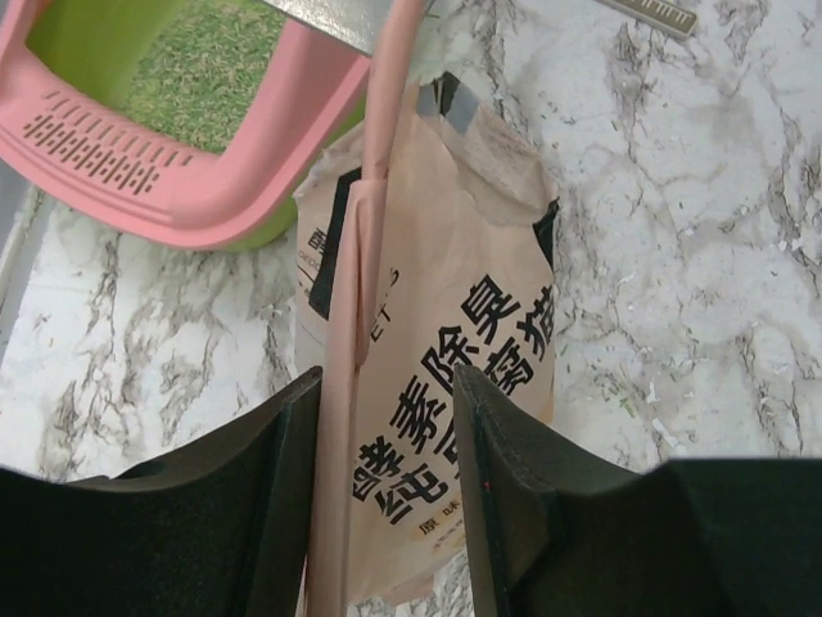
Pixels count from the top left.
Forward distance along the gripper's axis, fingertips to the beige bag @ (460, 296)?
A. 1cm
B. 5cm
C. 3cm
D. 8cm
B
In this picture, the beige bag is left of the gripper or right?
A. right
B. left
A
